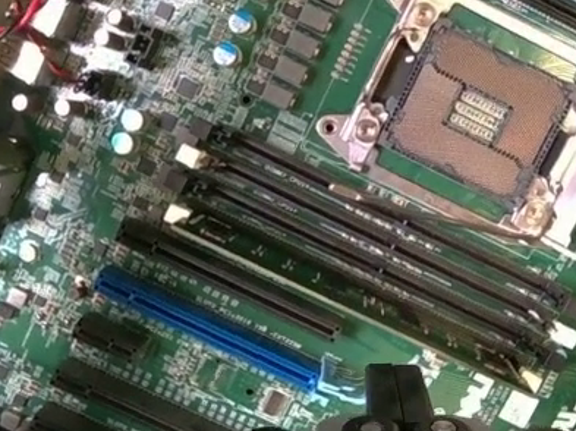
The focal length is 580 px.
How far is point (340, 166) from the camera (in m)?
0.217
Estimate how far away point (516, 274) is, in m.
0.216
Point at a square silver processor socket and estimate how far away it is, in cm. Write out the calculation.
Pixel: (477, 110)
Endpoints: (432, 208), (525, 20)
Size in pixels = √((525 - 432)² + (208 - 20)²) = 210 px
Physical size ≈ 7.7 cm
Distance from the camera = focal length × physical size / size in pixels = 580 × 7.7 / 210 = 21.3 cm
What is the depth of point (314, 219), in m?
0.218
